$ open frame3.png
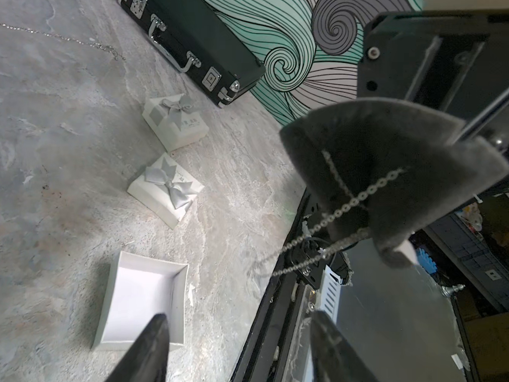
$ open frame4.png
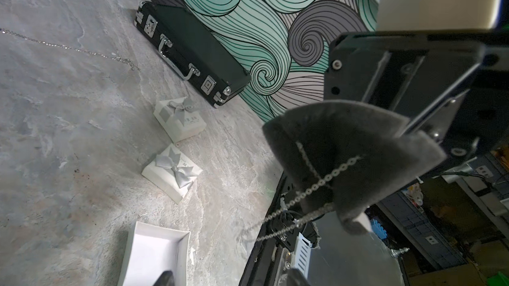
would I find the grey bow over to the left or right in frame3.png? Left
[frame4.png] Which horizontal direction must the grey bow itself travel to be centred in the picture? Right
